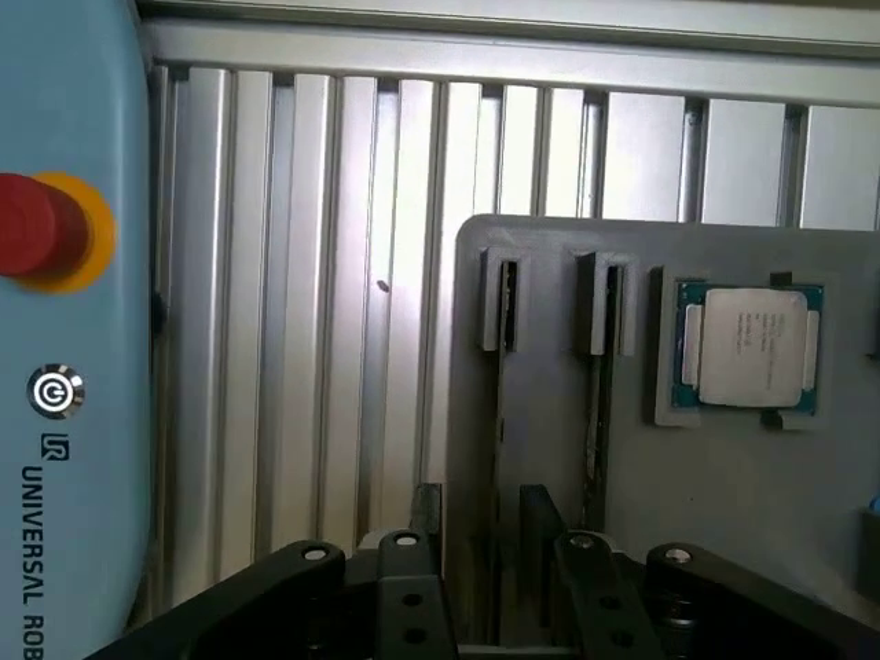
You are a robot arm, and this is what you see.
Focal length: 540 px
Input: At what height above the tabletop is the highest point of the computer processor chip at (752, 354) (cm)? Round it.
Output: 2 cm
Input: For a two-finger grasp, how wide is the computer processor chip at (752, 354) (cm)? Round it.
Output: 4 cm
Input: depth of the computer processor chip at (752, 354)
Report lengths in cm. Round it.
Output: 19 cm
